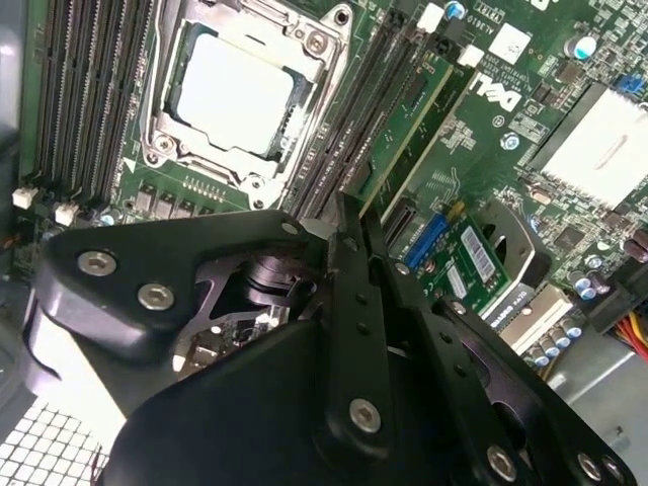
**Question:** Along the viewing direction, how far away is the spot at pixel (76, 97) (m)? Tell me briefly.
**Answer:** That's 0.178 m.

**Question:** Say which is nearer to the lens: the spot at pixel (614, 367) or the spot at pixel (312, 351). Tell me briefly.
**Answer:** The spot at pixel (312, 351) sits closer.

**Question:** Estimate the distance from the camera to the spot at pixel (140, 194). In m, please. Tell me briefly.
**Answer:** Somewhere near 0.199 m.

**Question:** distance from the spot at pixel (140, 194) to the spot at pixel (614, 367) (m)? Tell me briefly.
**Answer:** About 0.268 m.

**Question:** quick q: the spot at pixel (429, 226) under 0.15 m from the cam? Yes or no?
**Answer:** No.

